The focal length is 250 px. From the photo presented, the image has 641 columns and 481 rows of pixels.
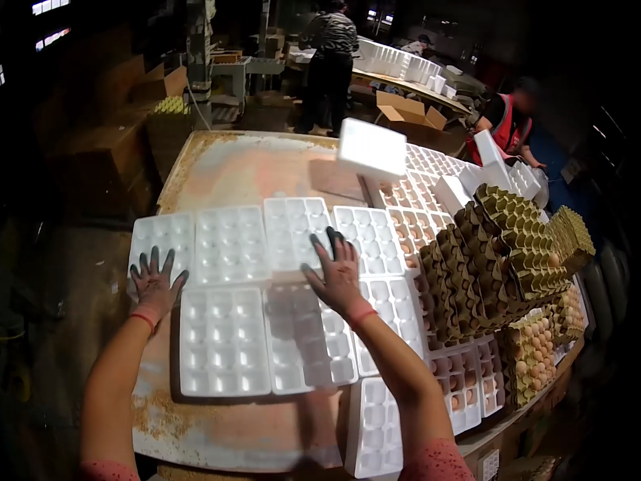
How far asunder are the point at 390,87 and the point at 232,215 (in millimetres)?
4407

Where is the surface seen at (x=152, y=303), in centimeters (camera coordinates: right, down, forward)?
(-31.1, 12.2, 37.2)

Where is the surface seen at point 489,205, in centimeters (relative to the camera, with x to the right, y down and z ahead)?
(38.8, -7.4, 45.7)

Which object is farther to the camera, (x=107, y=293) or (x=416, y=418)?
(x=107, y=293)

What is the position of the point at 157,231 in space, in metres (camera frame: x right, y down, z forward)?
(-0.446, -0.023, 0.570)

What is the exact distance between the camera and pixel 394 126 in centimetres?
183.1

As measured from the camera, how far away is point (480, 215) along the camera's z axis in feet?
1.583

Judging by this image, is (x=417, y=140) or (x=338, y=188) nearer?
(x=338, y=188)

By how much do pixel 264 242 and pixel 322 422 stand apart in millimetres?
473

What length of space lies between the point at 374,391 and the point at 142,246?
2.280ft

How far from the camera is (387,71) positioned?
239.3 centimetres

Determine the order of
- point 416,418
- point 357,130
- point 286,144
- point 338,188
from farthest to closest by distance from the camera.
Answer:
point 286,144 > point 338,188 > point 357,130 > point 416,418

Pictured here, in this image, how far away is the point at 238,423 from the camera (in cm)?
40.2

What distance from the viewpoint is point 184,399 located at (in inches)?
15.57

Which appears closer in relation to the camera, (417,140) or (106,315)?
(106,315)

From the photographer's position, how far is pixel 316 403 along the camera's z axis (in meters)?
0.467

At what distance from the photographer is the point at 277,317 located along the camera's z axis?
0.526 meters

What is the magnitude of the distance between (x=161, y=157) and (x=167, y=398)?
1.353 metres

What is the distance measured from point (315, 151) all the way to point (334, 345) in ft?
2.637

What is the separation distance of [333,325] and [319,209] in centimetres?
33.9

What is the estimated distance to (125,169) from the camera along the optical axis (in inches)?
38.89

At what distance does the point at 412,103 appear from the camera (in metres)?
2.105

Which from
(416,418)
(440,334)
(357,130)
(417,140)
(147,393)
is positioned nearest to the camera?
(416,418)
